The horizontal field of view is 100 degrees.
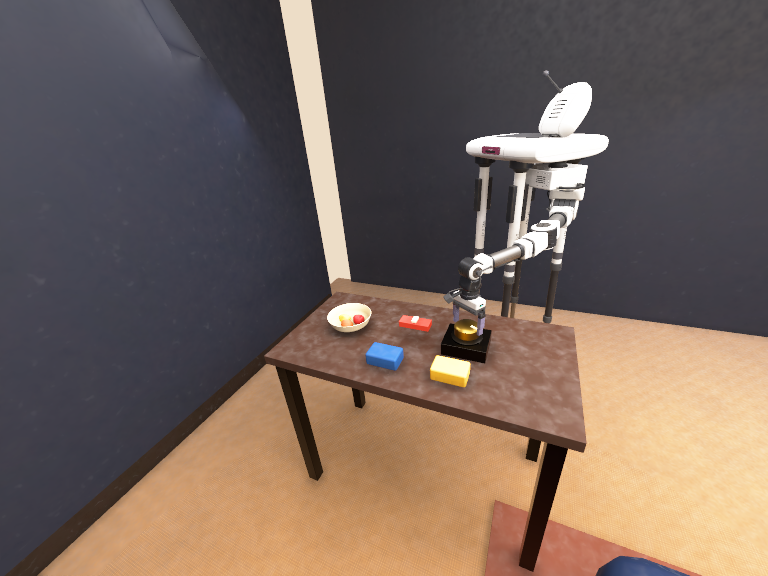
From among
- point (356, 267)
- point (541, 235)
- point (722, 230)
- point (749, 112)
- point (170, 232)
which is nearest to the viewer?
point (541, 235)

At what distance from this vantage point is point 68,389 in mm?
1368

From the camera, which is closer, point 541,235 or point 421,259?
point 541,235

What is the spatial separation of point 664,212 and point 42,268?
336.4 cm

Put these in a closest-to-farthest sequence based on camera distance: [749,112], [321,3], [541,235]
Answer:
[541,235]
[749,112]
[321,3]

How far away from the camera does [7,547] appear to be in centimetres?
125.5

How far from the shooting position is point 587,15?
6.239 feet

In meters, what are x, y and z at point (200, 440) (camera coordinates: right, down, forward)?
(-1.067, 0.887, 1.881)

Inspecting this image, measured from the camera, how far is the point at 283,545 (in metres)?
1.375

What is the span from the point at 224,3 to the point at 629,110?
2.466m

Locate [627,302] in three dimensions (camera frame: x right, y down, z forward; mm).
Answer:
(1901, 113, 2525)

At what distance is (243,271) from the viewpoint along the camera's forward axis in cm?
213.6

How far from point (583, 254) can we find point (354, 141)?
2095mm

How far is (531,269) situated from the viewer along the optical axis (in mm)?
2711

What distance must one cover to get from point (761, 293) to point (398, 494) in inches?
106.49

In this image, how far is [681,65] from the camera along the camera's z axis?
184.0 centimetres

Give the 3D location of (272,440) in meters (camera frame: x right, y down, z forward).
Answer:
(-0.635, 0.868, 1.841)

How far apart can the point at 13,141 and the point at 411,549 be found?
2136 mm

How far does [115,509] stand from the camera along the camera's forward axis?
5.142 ft

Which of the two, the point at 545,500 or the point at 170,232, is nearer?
the point at 545,500

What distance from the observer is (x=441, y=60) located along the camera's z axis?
2297mm

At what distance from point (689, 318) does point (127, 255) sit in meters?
3.598

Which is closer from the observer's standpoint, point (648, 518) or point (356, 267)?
point (648, 518)
